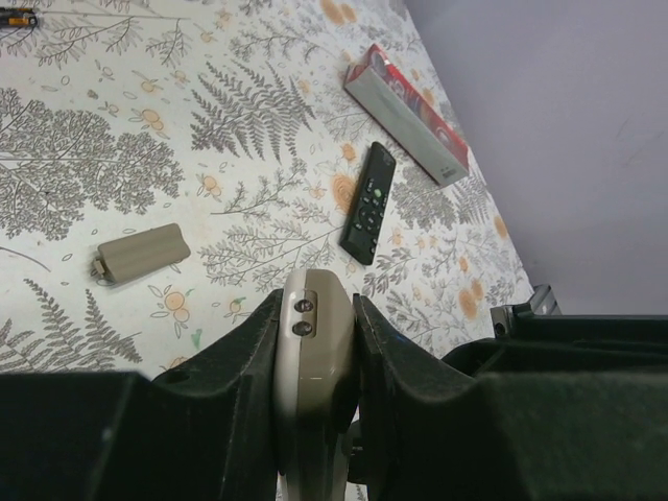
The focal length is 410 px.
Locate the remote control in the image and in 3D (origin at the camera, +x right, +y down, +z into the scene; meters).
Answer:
[368, 204], at (0.043, -0.050, 0.406)

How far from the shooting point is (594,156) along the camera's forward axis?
2.033 ft

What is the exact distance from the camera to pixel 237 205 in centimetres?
31.1

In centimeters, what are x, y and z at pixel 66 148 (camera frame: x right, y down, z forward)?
(-15.2, -6.2, 23.8)

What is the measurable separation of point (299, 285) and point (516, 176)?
683 mm

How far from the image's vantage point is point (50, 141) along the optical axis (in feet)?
0.764

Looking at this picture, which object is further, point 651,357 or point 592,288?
point 592,288

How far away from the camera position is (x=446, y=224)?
53.6 cm

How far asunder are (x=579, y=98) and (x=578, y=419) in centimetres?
73.0

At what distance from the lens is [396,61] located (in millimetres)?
593

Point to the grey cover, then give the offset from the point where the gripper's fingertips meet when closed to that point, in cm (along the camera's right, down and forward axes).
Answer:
[142, 253], offset (-10.8, -1.9, 9.3)

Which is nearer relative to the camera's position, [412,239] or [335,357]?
[335,357]

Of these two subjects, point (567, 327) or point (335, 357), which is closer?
point (335, 357)

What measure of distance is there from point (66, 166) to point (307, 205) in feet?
0.614

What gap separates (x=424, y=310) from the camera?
17.26 inches

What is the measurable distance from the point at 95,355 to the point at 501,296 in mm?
525

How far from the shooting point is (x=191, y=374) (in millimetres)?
78

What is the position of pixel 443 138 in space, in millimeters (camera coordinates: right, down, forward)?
(147, -146, 513)

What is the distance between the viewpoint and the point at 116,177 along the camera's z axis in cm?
25.3
